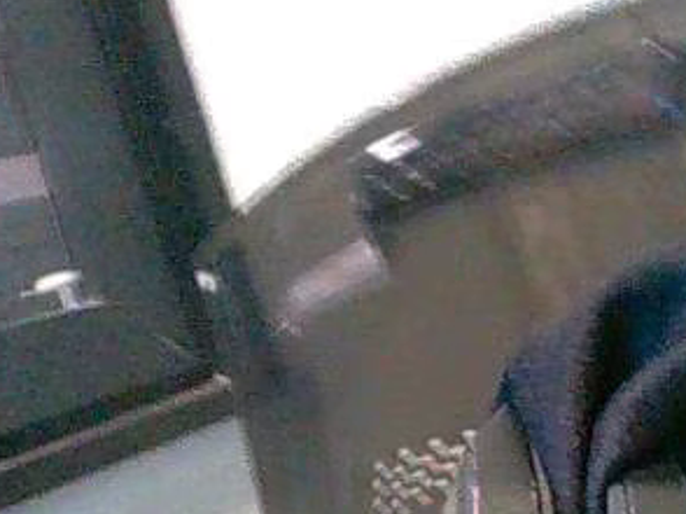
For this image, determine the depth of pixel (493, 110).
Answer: 35.9 cm.
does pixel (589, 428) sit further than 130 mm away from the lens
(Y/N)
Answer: N.
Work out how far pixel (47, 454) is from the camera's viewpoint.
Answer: 61.2 cm.
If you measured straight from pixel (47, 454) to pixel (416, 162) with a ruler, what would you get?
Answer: 34.7 cm.
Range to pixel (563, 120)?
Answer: 33.4 cm.
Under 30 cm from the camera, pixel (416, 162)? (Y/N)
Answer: N.
